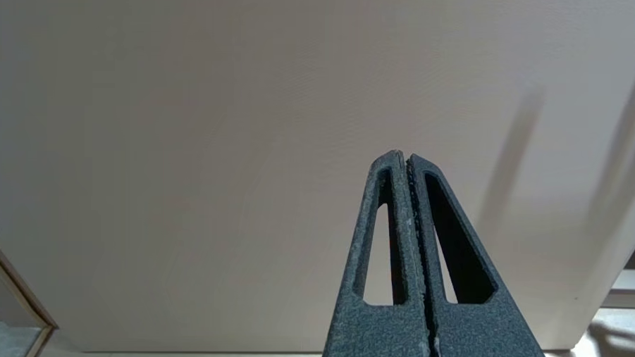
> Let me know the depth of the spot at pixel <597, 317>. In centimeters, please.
Roughly 88.7 cm from the viewpoint.
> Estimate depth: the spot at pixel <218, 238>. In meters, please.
The depth is 0.666 m.
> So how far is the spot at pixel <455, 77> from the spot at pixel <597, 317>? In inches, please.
approx 28.0 in
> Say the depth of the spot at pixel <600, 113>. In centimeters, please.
50.1 cm, roughly.
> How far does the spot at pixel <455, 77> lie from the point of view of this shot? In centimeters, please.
That's 48.5 cm.
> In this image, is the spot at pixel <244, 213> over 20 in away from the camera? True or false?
True
